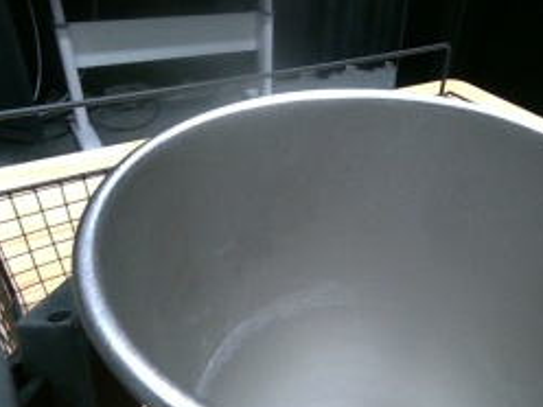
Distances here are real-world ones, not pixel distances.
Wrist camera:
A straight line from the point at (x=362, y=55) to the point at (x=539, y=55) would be 1.35 metres long.
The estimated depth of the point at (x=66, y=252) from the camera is 0.35 metres.
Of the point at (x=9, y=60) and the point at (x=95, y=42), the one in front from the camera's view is the point at (x=9, y=60).
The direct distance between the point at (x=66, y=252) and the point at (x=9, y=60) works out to 1.28 metres.
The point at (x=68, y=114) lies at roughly 1.90 metres from the camera.
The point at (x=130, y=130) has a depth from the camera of 1.82 metres.
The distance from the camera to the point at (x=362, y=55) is 2.54 metres.
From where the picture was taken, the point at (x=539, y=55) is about 1.27 metres away.
